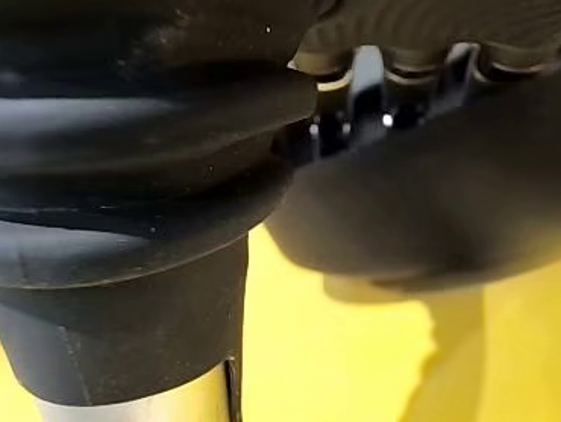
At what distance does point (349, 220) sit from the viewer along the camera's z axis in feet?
0.479

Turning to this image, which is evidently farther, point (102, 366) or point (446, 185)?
point (446, 185)

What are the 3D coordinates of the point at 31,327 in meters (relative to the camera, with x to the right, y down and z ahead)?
(-0.037, 0.018, 0.073)

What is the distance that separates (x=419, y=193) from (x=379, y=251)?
25 millimetres

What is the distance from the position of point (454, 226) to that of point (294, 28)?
0.089m

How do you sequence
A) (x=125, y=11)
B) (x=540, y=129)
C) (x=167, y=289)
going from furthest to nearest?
(x=540, y=129), (x=167, y=289), (x=125, y=11)

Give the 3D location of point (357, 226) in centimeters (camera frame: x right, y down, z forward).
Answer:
(2.5, 0.5, 14.6)

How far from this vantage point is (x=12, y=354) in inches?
3.11

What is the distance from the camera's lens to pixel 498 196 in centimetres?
12.5

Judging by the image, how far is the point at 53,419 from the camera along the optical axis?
80 mm

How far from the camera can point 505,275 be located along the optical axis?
0.491 ft

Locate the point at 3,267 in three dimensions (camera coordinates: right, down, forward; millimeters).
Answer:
(-36, 8, 64)

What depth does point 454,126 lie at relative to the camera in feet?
0.390

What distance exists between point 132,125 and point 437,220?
0.334 feet

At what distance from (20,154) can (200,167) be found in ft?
0.068

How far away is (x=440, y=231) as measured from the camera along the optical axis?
0.134 meters

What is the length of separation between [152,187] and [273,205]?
0.066ft

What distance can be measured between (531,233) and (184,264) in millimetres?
106

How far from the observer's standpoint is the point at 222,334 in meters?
0.082

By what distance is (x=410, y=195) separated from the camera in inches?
5.21

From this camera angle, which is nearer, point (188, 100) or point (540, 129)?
point (188, 100)

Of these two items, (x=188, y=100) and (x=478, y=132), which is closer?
(x=188, y=100)

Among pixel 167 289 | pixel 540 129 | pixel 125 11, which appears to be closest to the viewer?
pixel 125 11
